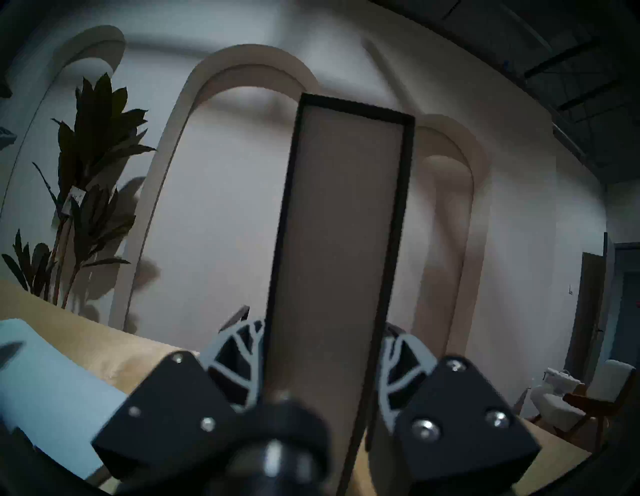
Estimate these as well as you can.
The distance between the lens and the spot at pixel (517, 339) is 157.7 centimetres.
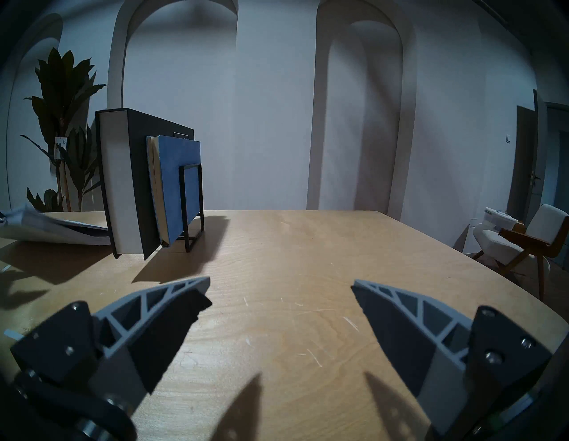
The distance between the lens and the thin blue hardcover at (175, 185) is 29.9 centimetres.
